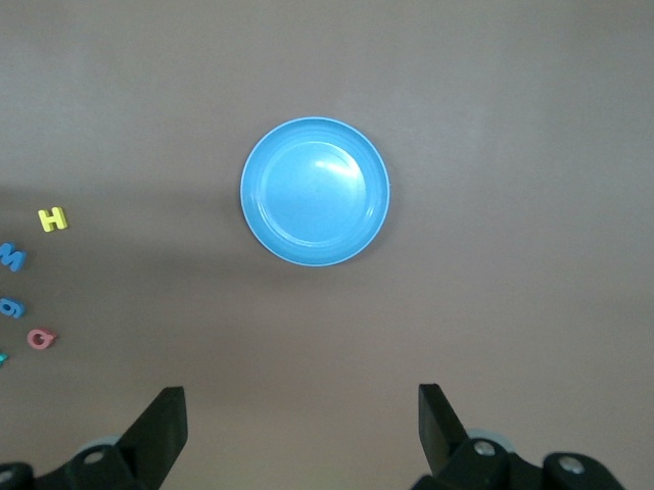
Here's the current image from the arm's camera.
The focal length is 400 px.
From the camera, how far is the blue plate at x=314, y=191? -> About 54.1 cm.
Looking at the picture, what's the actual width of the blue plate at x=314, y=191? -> About 20.0 cm.
